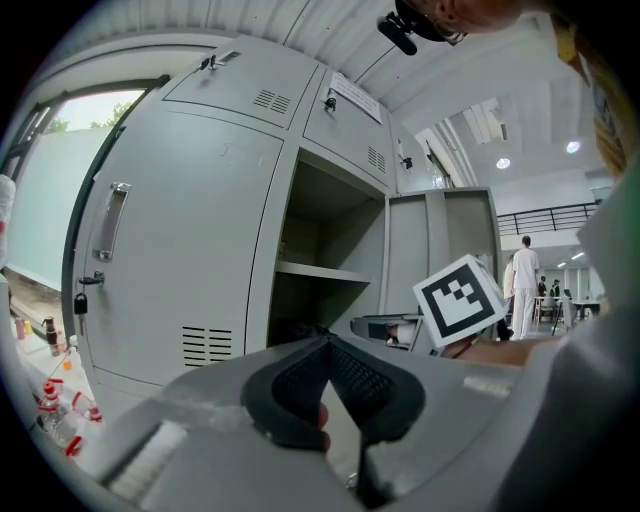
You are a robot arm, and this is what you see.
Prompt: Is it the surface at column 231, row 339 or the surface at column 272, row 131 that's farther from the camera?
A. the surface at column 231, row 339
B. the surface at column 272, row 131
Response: B. the surface at column 272, row 131

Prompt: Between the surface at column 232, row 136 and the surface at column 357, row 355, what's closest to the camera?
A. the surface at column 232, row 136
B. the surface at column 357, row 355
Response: B. the surface at column 357, row 355

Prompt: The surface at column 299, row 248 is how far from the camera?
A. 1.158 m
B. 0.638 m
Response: B. 0.638 m

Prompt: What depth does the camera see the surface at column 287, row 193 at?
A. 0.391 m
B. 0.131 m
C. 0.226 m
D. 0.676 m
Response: C. 0.226 m

